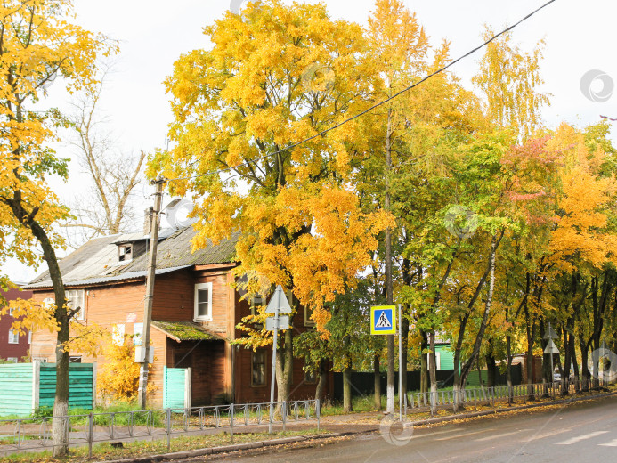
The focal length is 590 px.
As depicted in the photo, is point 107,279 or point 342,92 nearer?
point 342,92

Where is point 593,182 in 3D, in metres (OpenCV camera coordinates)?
(13.39, -2.32, 27.87)

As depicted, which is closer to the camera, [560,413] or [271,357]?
[560,413]

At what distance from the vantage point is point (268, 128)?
19.8 meters

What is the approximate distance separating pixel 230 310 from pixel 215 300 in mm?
1216

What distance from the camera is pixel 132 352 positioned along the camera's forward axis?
2560 centimetres

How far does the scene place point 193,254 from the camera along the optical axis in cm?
2920

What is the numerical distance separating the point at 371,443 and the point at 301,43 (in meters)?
13.8

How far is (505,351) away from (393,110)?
20.4 m

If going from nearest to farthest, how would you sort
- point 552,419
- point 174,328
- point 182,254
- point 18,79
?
point 18,79 → point 552,419 → point 174,328 → point 182,254

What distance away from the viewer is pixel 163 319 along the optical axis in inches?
1060

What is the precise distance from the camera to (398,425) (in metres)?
19.6

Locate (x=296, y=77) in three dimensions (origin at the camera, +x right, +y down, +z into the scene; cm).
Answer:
(-42, -560, 2143)

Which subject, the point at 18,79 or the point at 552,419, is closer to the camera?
the point at 18,79

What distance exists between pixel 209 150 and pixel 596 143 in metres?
23.6

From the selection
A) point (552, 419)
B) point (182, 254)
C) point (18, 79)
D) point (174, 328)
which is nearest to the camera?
point (18, 79)

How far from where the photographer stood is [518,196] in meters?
21.2

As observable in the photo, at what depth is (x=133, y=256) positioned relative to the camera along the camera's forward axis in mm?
31842

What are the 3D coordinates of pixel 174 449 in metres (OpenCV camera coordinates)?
(-2.98, 4.86, 13.18)

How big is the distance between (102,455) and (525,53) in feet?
92.7

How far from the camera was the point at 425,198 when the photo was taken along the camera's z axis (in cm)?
2197

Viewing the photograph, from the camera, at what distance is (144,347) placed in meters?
17.8

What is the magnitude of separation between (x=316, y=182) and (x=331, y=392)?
46.2 ft
